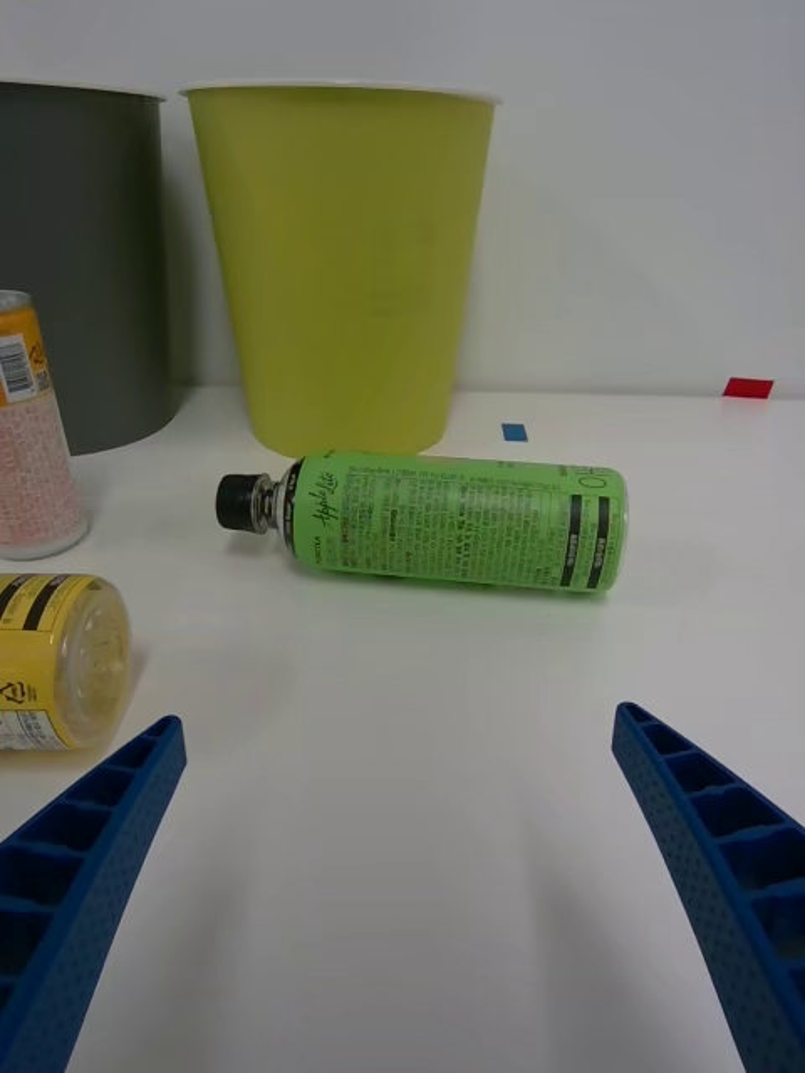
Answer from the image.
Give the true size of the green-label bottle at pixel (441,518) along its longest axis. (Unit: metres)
approximately 0.206 metres
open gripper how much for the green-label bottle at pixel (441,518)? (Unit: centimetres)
approximately 6.2 centimetres
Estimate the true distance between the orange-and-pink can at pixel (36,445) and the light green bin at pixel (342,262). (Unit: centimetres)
approximately 20.3 centimetres
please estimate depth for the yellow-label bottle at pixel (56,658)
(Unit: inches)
approximately 8.5 inches
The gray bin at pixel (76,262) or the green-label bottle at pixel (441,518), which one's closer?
the green-label bottle
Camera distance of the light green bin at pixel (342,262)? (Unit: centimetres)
approximately 39.7 centimetres
